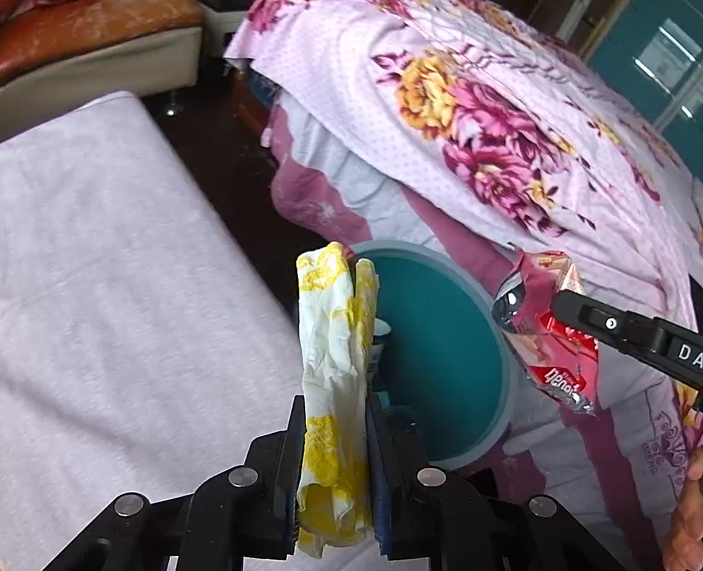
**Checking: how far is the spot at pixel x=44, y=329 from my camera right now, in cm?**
about 17.7 cm

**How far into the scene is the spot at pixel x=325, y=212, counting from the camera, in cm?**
about 67.9 cm

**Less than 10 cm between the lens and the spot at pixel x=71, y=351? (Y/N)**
N

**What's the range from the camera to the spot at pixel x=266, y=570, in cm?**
about 15.2 cm

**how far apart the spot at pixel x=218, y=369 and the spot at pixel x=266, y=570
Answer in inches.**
about 4.8 in

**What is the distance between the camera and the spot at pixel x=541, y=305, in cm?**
about 17.0 cm

